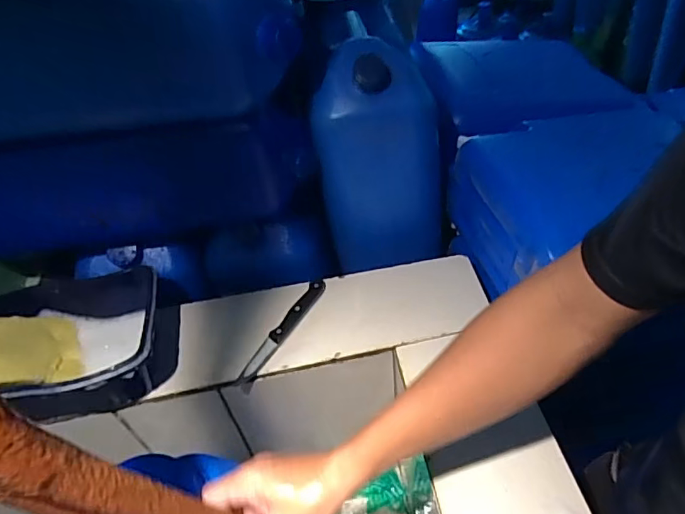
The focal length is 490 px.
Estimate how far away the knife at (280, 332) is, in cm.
63.0
